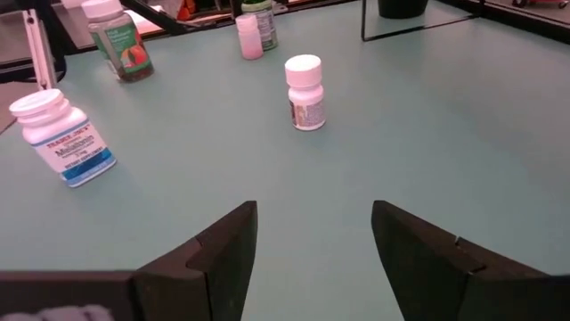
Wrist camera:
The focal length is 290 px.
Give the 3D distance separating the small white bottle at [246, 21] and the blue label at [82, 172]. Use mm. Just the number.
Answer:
303
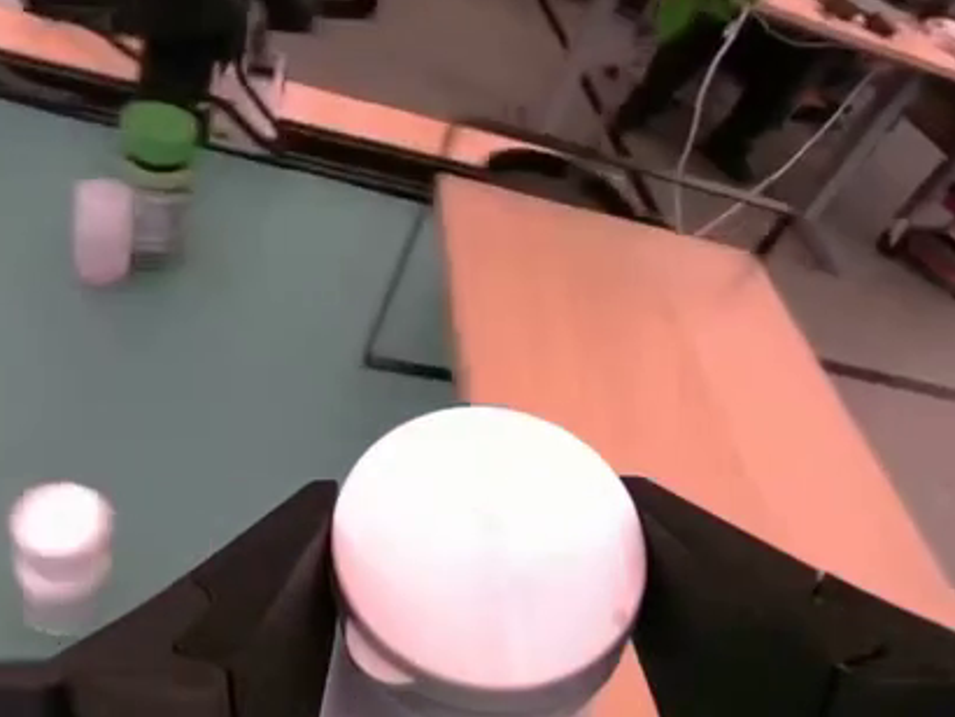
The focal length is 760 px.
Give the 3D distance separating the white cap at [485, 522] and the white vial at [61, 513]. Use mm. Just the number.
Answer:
237
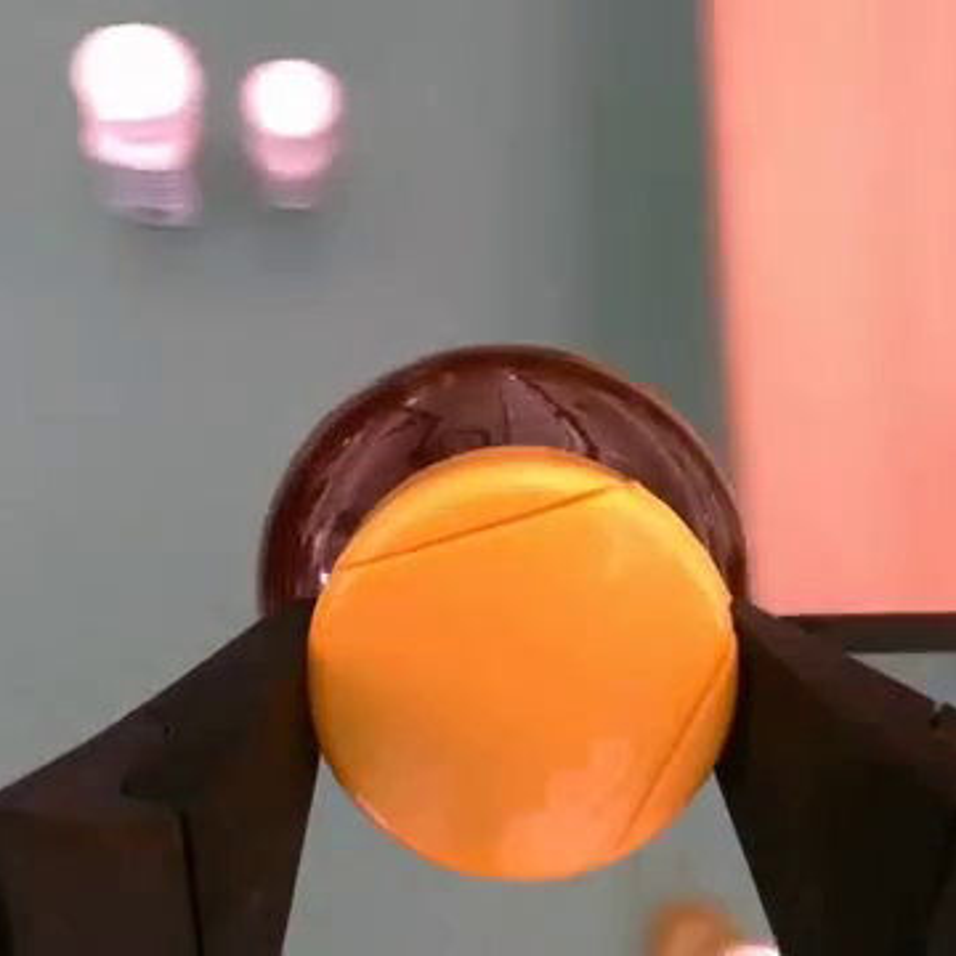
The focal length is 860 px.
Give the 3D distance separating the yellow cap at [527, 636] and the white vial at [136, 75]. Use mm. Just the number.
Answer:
316
